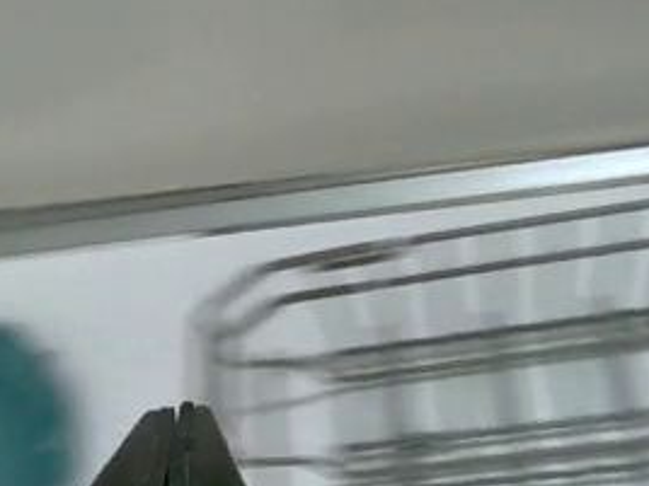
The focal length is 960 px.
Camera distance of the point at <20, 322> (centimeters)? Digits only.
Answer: 60.4
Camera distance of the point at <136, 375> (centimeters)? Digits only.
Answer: 56.7
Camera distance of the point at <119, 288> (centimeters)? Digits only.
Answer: 60.6
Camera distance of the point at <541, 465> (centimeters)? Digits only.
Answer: 49.5
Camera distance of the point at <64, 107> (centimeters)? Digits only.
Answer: 59.4
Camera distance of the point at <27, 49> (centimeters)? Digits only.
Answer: 55.6
